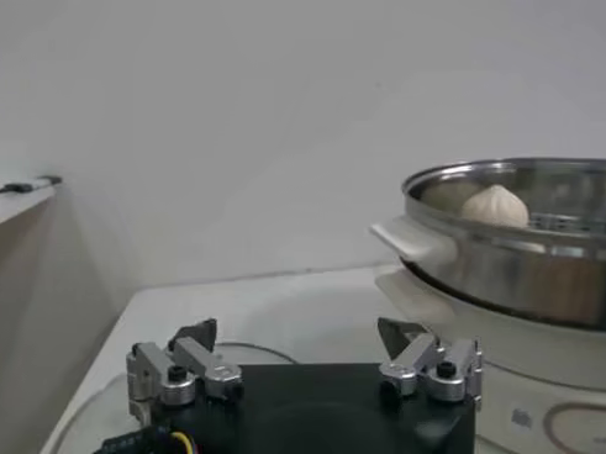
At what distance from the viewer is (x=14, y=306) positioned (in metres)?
0.73

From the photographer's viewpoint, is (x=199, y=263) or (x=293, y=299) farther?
(x=199, y=263)

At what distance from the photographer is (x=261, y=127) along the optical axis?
0.69 meters

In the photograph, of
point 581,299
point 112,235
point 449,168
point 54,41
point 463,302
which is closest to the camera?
point 581,299

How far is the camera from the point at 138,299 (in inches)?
28.06

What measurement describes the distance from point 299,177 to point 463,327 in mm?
429

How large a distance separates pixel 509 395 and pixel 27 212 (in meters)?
0.76

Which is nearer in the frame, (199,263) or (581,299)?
(581,299)

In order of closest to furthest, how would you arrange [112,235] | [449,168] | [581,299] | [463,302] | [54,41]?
[581,299], [463,302], [449,168], [54,41], [112,235]

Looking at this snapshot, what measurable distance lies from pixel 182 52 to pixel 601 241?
59.8 centimetres

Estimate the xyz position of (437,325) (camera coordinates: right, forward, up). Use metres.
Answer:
(0.119, 0.369, -0.087)

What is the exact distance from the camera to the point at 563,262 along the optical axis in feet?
0.98

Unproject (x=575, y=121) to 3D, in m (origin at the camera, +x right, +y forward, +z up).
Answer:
(0.479, 0.751, 0.185)

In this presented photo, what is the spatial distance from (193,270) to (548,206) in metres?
0.57

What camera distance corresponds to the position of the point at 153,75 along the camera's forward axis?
2.105 feet

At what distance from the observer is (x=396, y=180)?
0.75 meters

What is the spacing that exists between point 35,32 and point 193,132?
280mm

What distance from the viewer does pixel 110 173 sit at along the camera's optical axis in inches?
26.86

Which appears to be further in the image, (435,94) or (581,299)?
(435,94)

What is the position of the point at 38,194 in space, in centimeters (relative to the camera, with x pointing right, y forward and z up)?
(-42.2, 61.9, 5.2)

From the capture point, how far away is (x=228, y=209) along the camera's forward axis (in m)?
0.73

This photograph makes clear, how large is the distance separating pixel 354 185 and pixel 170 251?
0.36 metres

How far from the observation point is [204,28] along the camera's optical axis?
630mm
